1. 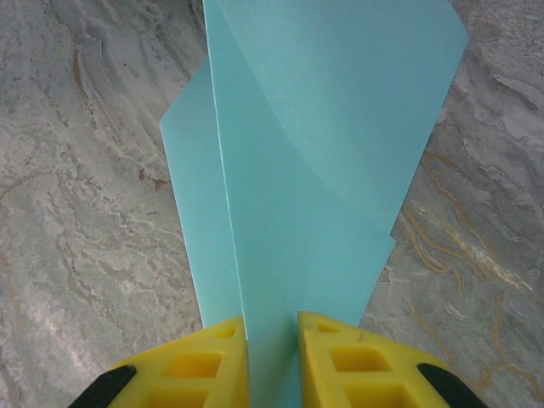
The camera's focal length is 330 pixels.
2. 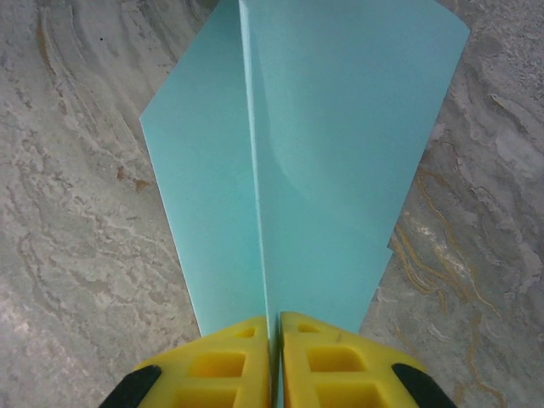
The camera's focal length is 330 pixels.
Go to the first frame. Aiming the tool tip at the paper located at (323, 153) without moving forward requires two centimetres right and four centimetres up.
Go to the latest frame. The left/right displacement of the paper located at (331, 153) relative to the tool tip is two centimetres right.
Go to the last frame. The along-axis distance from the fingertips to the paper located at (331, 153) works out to five centimetres.
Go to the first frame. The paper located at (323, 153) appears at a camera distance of thirteen centimetres.
